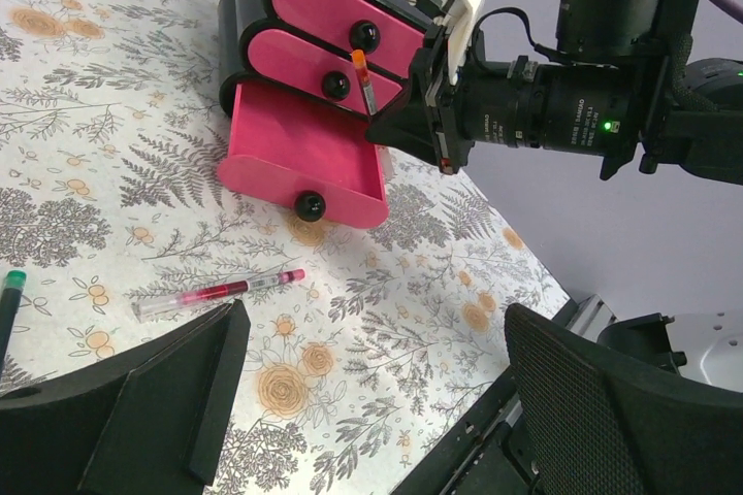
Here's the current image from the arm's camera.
Q1. Does the green pen located at (14, 283) need to be pushed right or left to be horizontally centred in the photo?
A1. Right.

Q2. Tell me whether the green pen located at (14, 283) is left or right of the pink pen located at (169, 303) in the image.
A2. Left.

Q3. Is the gripper's fingertip position past the pink pen located at (169, 303) after moving 53 mm forward? Answer yes or no.
A3. No.

Q4. After the gripper moves 40 mm in its pointing direction, are the fingertips beyond the point level with the green pen located at (14, 283)? Answer yes or no.
A4. No.

